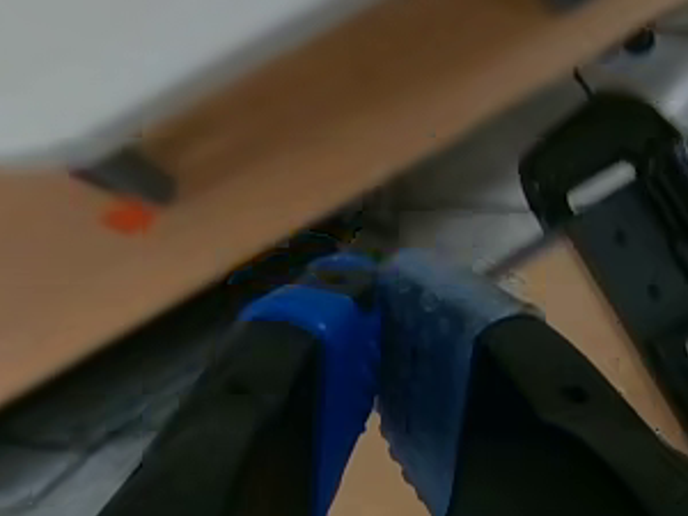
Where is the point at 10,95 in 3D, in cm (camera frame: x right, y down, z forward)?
(-9.2, -4.5, 24.5)

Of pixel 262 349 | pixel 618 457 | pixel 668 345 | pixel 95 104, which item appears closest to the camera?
pixel 618 457

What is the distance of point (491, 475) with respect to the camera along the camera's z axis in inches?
4.06

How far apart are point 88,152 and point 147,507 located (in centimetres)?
20.3

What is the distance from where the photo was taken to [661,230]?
45.4 centimetres

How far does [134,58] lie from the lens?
0.246 metres

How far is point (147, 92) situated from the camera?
0.816 ft

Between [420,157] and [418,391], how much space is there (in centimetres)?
36.2

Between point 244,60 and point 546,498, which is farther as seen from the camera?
point 244,60

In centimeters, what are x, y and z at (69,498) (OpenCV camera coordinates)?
(-36.9, 32.4, 119.1)

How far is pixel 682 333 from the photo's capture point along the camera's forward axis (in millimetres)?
444

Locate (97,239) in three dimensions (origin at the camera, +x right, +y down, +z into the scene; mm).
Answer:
(-131, -10, 475)

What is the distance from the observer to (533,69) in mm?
475

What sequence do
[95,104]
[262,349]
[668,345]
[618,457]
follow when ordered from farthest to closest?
[668,345], [95,104], [262,349], [618,457]

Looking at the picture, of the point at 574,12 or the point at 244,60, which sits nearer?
the point at 244,60

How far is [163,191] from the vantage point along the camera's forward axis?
1.506 ft

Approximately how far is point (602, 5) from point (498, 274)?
0.149 m

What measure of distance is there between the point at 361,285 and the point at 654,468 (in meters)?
0.054

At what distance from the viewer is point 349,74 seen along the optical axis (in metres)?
0.476

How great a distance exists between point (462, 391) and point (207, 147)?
15.10 inches

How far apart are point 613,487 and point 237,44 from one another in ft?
0.630

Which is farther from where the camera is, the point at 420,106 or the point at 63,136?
the point at 420,106

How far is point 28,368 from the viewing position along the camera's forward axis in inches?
18.61
